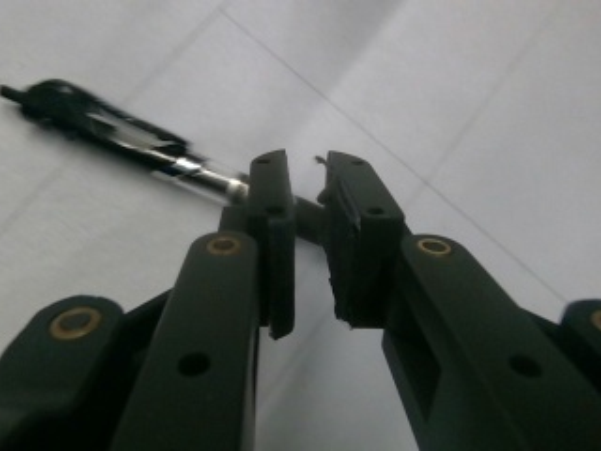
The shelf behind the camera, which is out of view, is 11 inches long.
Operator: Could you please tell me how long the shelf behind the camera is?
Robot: 11 inches
Operator: The surface at column 29, row 378 is how far from the camera (millimeters)? A rough figure will do.
Robot: It's 51 millimetres away.
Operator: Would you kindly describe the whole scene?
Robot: A dark two-fingered gripper reaches in from the bottom of the photo with a gap between its jaws. A black and silver pen lies at an angle on a pale surface marked with thin lines, running from the left towards the gripper's fingertips.
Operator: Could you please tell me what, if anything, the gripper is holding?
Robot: Nothing firmly; its jaws look open
Operator: distance from camera to the black pen at column 106, row 121 (millimeters)? A rough figure will do.
Robot: I'd say 123 millimetres.
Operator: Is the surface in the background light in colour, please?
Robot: Yes, it is
